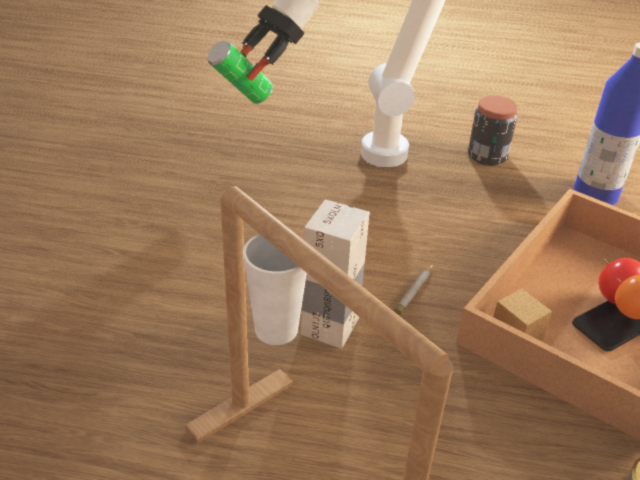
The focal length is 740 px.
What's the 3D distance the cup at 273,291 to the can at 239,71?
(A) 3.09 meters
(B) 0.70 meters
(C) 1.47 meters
B
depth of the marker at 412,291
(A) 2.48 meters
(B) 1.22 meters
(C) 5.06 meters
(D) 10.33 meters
B
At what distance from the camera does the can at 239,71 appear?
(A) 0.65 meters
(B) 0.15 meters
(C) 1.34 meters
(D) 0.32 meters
C
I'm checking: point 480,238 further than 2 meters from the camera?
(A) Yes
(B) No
B
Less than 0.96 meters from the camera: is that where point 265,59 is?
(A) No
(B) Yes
A
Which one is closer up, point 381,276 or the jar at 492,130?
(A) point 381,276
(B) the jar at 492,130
A
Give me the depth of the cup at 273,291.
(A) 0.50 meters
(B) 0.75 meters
B
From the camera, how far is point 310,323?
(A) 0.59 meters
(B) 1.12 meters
B
